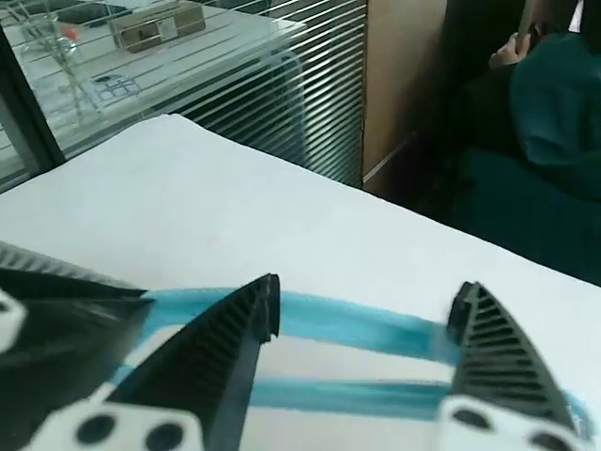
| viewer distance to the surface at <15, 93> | 533 mm |
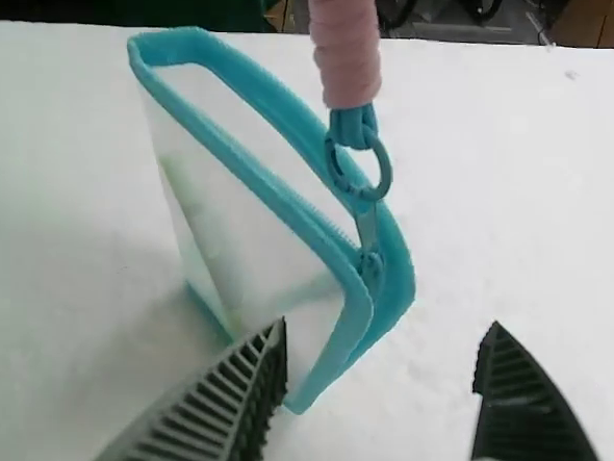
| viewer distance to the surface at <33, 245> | 330 mm |
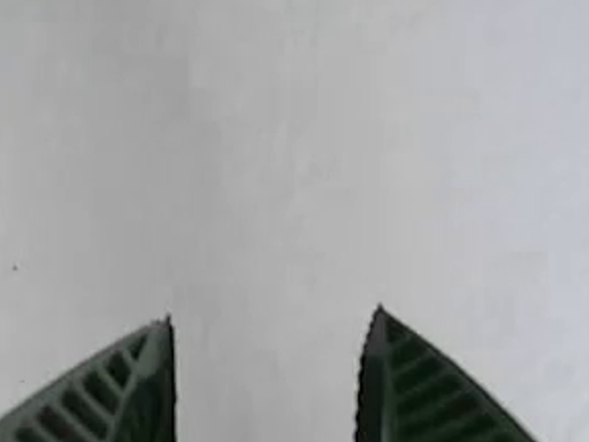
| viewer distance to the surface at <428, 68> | 252 mm |
